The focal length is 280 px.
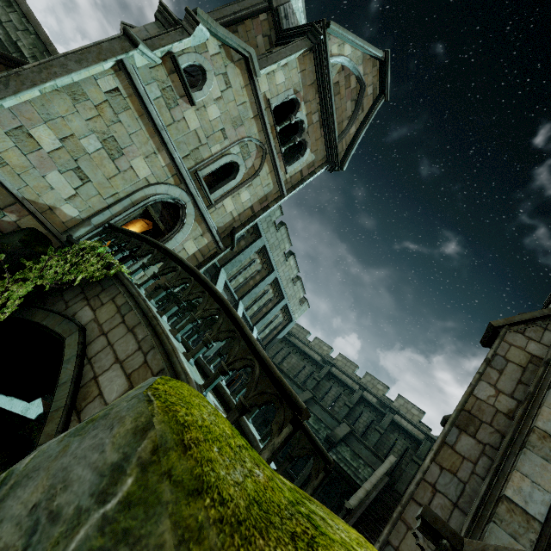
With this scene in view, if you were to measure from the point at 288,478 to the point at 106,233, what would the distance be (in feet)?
57.9

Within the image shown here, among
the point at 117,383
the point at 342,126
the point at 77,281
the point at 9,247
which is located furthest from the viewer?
the point at 342,126

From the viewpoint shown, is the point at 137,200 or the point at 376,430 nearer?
the point at 137,200

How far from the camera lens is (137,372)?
4.50 meters

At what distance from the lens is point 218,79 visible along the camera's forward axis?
10.2 meters

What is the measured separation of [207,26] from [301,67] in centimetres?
490

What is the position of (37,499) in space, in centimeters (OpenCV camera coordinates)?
(-63, 59, 73)

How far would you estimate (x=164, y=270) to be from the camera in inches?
261

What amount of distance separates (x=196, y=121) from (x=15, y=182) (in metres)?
5.91

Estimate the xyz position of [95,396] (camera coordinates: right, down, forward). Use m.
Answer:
(-2.86, 1.92, 4.38)

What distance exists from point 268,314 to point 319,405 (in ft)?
25.8

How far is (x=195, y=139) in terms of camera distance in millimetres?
10500

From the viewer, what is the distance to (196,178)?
11.2m

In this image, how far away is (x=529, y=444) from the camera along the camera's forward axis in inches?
176

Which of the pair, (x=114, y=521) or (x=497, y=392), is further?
(x=497, y=392)

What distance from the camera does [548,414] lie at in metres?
4.68

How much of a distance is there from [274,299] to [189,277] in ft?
52.2

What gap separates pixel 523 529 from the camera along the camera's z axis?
3.89m

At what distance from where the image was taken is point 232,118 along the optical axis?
36.5 ft

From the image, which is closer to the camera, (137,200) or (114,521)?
(114,521)

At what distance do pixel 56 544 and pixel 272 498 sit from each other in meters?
0.61

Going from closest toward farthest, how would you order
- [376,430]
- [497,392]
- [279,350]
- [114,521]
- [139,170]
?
1. [114,521]
2. [497,392]
3. [139,170]
4. [376,430]
5. [279,350]

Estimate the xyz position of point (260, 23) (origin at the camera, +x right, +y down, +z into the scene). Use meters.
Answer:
(-0.70, -11.67, 12.77)
